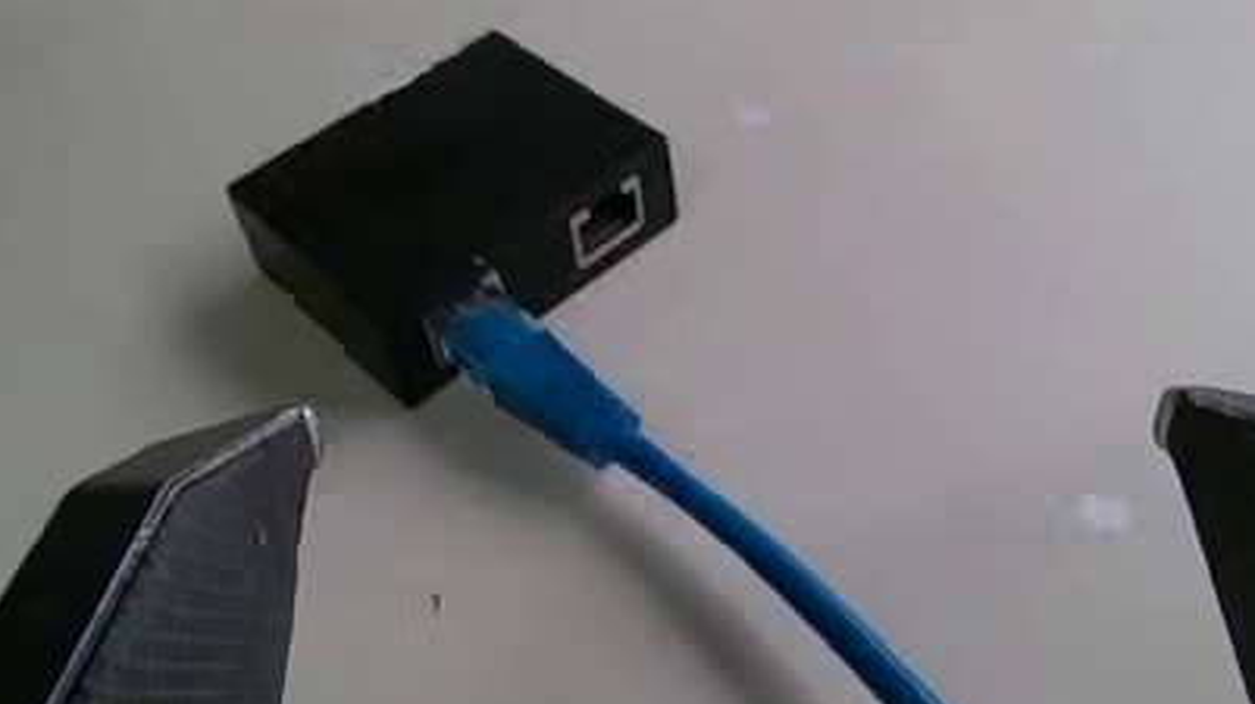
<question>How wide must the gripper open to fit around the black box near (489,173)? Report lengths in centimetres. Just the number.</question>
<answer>5.6</answer>
